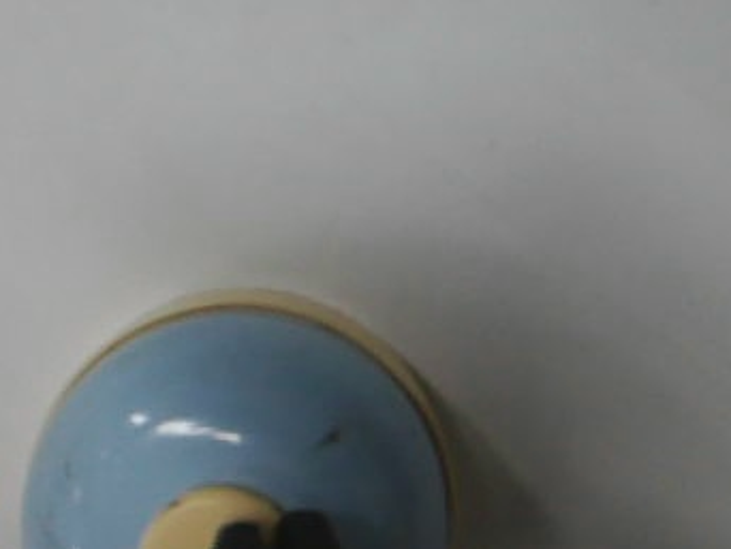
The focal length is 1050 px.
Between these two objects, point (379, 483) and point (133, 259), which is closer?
point (379, 483)

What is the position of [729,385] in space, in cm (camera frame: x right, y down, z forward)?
(5.5, 1.7, 16.5)

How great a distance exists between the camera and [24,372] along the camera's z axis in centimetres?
15.9

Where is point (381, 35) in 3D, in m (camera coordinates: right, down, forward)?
(0.002, -0.036, 0.161)

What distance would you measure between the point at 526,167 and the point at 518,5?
2.4cm

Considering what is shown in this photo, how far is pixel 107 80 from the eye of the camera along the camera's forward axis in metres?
0.159

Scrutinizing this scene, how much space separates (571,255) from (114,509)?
0.260 ft

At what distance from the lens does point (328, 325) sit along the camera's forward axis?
0.147 m

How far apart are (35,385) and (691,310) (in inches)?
3.97

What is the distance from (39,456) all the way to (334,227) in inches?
2.19

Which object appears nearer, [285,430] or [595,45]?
[285,430]

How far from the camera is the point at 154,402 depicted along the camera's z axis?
12.8 cm

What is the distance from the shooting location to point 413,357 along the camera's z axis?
163 millimetres

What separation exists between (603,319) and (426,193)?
33 mm

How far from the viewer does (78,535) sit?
126 millimetres

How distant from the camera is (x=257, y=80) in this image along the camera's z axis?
0.524 ft

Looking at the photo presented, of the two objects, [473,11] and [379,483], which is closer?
[379,483]

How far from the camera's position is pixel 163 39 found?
15.9 centimetres

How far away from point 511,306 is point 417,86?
0.036 m

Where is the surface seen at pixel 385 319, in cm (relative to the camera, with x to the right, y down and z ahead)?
(0.3, 0.7, 16.2)

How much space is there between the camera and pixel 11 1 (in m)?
0.158
